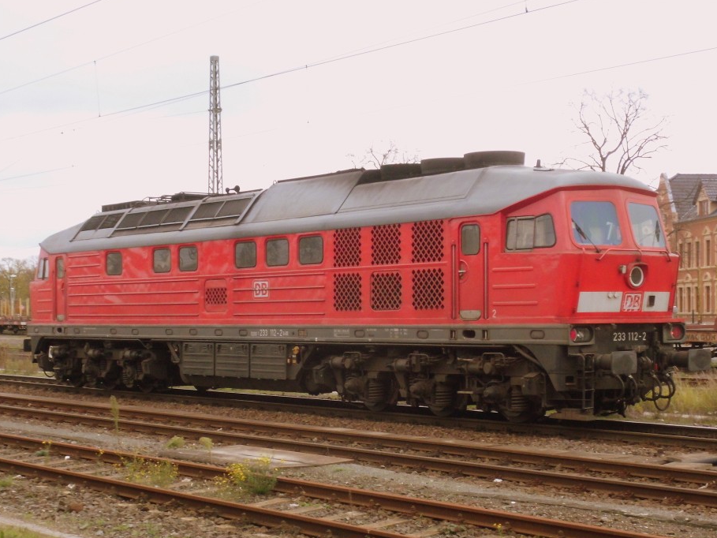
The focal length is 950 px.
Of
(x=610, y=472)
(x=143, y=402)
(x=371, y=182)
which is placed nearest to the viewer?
(x=610, y=472)

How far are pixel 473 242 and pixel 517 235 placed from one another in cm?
73

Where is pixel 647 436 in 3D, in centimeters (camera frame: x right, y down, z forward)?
(404, 234, 1324)

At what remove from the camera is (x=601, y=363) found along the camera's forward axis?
43.5 feet

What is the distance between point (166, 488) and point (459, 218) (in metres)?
6.30

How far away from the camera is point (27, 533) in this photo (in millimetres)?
8466

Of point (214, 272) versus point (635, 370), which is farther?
point (214, 272)

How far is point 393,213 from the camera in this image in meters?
15.5

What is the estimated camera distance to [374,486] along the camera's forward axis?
10669 mm

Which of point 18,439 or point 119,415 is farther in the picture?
point 119,415

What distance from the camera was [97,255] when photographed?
69.8ft

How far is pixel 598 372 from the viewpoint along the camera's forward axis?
44.3ft

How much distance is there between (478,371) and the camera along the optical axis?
1433 cm

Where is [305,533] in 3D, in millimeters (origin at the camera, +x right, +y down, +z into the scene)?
(-487, 2440, 8662)

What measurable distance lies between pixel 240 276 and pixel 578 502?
986 centimetres

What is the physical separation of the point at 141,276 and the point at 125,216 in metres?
1.88

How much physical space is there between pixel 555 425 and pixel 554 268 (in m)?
2.56

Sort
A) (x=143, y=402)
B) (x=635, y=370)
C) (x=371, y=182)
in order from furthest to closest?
1. (x=143, y=402)
2. (x=371, y=182)
3. (x=635, y=370)

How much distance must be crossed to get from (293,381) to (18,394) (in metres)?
7.98

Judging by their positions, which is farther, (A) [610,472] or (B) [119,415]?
(B) [119,415]

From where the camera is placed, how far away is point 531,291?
13656mm

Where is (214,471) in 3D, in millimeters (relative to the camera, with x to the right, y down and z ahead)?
(-1725, 2418, 11223)

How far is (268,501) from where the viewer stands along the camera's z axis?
32.5 ft
